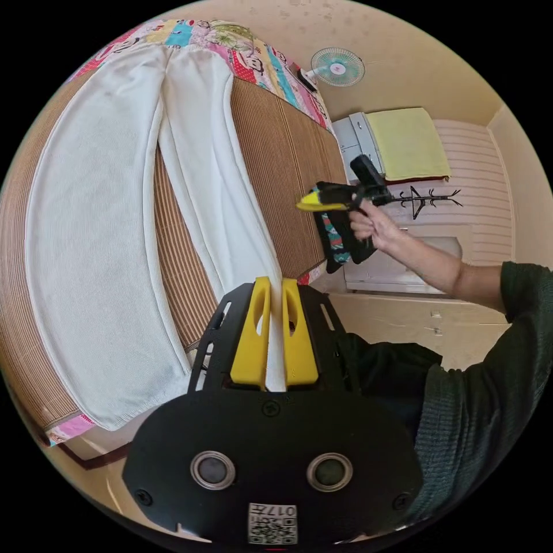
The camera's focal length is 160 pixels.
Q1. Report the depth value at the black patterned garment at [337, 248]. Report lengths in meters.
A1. 0.65 meters

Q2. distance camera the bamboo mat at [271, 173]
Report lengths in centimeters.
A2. 43 centimeters

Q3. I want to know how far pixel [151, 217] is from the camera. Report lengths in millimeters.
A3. 214 millimeters

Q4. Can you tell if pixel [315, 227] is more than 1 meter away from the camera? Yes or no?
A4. no

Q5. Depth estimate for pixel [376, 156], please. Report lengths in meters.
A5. 1.26 meters

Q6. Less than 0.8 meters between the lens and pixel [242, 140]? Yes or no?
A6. yes

